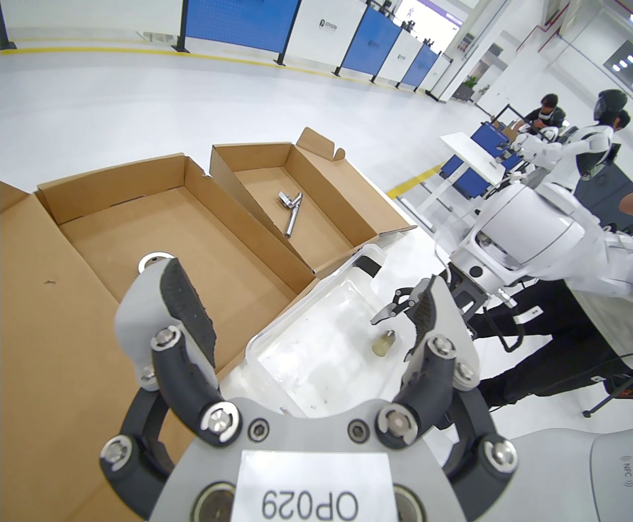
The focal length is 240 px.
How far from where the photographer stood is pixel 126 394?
20.0 centimetres

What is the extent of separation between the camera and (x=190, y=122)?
156.5 cm

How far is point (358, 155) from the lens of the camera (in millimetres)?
2414

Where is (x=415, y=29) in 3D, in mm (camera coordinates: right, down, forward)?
(2000, -4396, 4052)

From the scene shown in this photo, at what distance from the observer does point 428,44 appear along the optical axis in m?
4.161

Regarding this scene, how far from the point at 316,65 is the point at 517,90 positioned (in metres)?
4.975

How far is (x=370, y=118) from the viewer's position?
3226 millimetres

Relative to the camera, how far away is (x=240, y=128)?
5.870ft

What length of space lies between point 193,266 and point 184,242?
0.047 m

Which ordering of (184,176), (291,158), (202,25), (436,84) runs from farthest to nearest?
(436,84), (202,25), (291,158), (184,176)

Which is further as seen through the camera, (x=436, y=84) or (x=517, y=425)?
(x=436, y=84)

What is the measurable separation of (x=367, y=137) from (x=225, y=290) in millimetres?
3053

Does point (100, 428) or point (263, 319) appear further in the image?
point (263, 319)

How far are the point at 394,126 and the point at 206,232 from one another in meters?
4.002

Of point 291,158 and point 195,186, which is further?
point 291,158

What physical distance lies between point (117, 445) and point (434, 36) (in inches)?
264.86

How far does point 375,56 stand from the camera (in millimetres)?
3891

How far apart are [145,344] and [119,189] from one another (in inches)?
14.09

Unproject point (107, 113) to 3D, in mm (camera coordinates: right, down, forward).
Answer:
(-1159, -883, 1273)

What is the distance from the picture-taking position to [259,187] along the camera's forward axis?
1.716 feet

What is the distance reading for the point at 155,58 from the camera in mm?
1825

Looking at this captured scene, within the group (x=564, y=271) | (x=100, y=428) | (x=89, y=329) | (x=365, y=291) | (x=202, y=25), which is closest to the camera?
(x=100, y=428)

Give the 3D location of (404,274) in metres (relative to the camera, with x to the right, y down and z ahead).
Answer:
(0.234, 0.020, 0.571)
